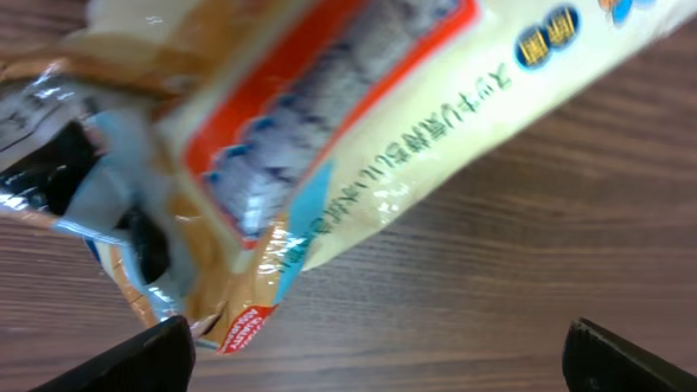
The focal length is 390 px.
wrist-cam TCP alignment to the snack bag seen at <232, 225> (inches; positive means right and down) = [-1.4, -0.9]
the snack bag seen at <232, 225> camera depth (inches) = 3.9
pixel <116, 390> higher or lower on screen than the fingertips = lower
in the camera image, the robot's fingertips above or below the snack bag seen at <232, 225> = below
